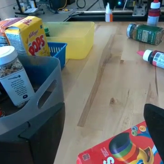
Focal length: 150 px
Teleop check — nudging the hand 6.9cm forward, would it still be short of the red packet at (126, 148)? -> no
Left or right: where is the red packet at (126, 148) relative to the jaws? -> Should be right.
